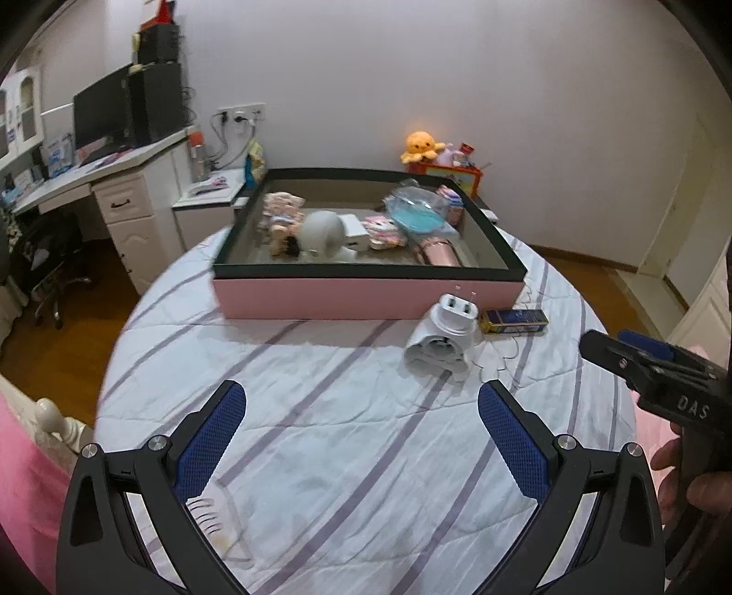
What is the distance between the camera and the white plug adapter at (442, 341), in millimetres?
212 millimetres
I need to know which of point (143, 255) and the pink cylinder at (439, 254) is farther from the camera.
Point (143, 255)
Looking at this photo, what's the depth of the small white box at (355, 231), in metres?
0.309 metres
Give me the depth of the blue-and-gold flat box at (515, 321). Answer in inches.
9.8 inches
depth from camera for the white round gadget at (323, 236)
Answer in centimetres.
23.6 centimetres
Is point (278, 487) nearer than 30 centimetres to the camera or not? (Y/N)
Y
